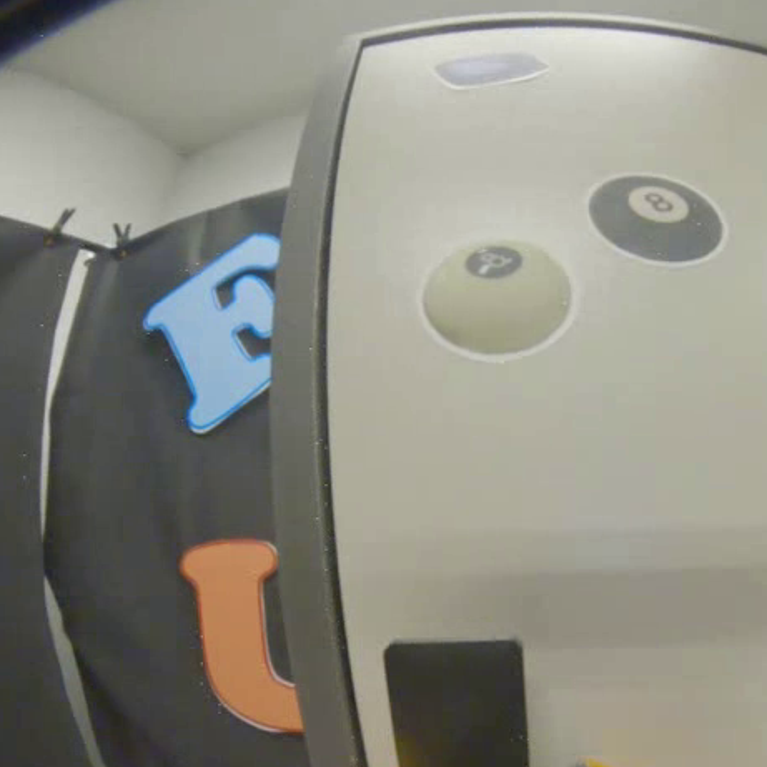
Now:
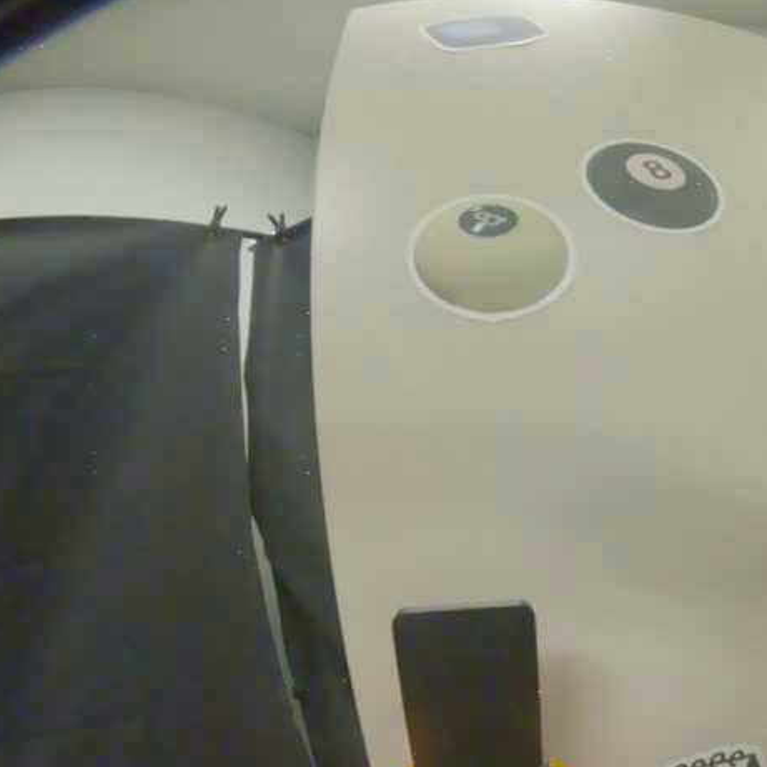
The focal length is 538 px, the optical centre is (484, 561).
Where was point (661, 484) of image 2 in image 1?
[639, 517]
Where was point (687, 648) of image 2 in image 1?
[674, 721]
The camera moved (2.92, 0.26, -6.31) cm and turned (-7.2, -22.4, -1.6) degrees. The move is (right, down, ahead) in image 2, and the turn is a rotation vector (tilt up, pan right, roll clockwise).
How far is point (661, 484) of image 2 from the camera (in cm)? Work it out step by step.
Match in image 1: (639, 517)
Lens distortion: too large to triangulate
Estimated depth: about 16.9 cm
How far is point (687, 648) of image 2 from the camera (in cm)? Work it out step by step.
Match in image 1: (674, 721)
Lens distortion: too large to triangulate
Estimated depth: about 17.3 cm
